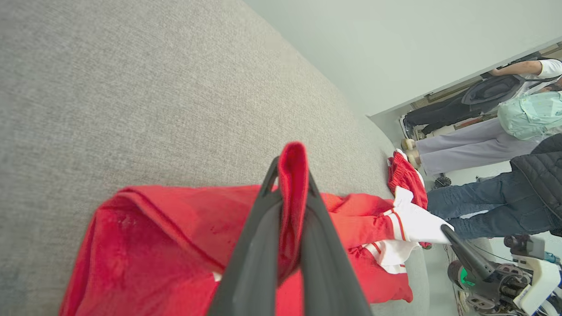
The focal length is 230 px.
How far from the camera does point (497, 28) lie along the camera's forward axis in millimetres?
547

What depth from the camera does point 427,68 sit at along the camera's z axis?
0.691 meters

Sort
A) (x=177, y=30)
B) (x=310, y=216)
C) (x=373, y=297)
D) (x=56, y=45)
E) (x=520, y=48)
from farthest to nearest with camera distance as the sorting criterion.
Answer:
(x=520, y=48) → (x=373, y=297) → (x=177, y=30) → (x=56, y=45) → (x=310, y=216)

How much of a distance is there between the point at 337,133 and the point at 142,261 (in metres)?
0.289

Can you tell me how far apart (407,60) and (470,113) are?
159.8 centimetres

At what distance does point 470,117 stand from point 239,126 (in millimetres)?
2280

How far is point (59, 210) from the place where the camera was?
0.104 meters

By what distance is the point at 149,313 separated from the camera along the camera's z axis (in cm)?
11.9

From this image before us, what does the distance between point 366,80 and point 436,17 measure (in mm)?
246

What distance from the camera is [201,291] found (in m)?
0.138

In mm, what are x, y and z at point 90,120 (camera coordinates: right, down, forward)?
(-104, -21, 121)

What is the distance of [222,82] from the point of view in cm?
19.9

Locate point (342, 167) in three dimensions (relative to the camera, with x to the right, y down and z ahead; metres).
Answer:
(0.087, 0.013, 0.322)

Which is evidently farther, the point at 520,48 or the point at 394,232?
the point at 520,48

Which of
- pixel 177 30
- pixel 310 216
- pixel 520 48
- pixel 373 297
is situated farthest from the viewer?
pixel 520 48

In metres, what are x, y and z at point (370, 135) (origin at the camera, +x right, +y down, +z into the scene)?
(0.188, -0.048, 0.478)

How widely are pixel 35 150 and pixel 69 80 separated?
0.042 m

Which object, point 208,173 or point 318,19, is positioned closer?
point 208,173

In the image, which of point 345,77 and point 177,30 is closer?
point 177,30

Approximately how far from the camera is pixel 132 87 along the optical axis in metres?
0.142

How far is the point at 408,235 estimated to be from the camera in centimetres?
29.2

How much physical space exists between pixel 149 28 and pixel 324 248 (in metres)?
0.191

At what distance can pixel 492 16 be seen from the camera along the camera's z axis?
0.527 meters
